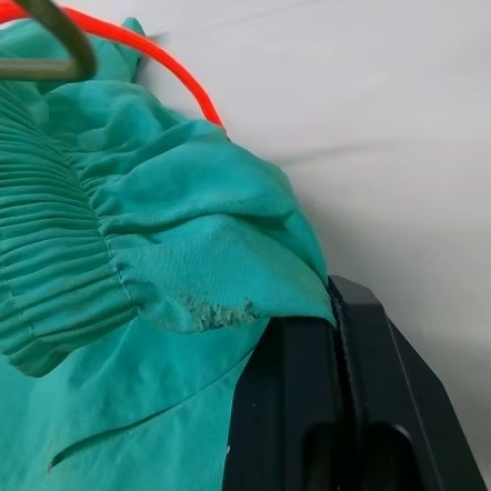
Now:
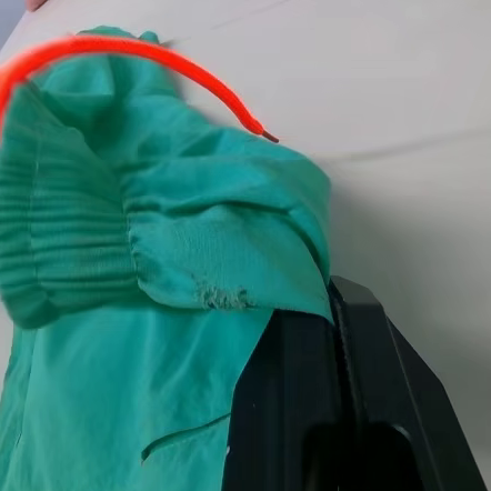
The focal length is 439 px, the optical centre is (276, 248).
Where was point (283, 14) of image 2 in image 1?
[306, 14]
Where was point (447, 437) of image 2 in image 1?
on the gripper
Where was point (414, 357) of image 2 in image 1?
on the gripper
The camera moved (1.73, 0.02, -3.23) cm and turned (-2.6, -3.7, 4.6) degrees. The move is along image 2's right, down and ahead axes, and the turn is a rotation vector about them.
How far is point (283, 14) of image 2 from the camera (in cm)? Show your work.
Same point in image 1: (306, 14)
Lens distortion: small
Without the rotation = (306, 14) rotated by (2.6, 3.7, -4.6) degrees = (315, -16)
Disparity in x = 315 − 283 = 32 px
Pixels from centre = 315 − 276 = 39 px
Depth = (focal length × move right − pixels from centre × move ahead) ÷ disparity = (439 × 1.73 − 39 × (-3.23)) ÷ 32 = (759.47 − (-125.97)) ÷ 32 = 885.44 ÷ 32 = 27.7 cm
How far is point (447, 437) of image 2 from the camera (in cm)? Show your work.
Same point in image 1: it moves with the camera, so can't triangulate
Depth by eye ≈ 5.9 cm
